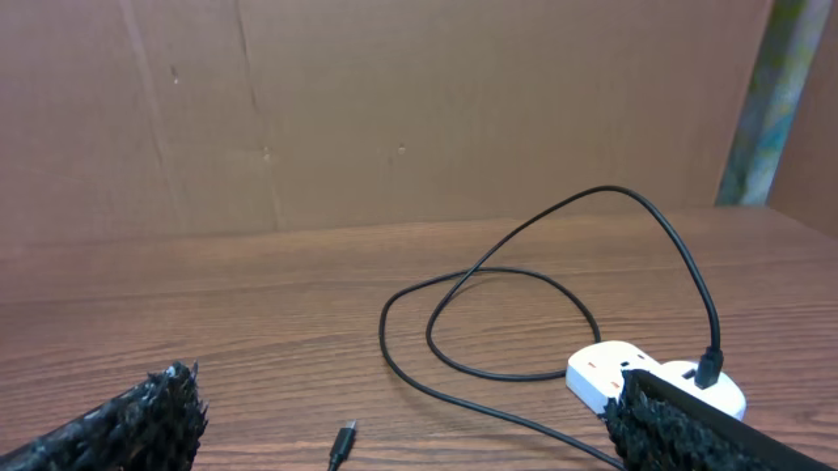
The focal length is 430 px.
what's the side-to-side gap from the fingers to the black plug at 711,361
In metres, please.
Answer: 0.176 right
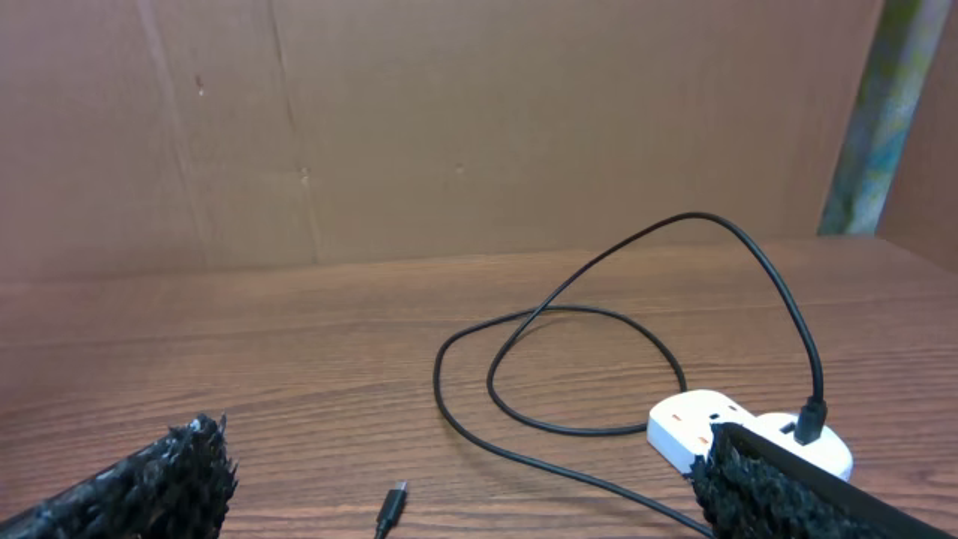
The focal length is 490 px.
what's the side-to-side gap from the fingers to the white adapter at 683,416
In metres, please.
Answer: 0.139 right
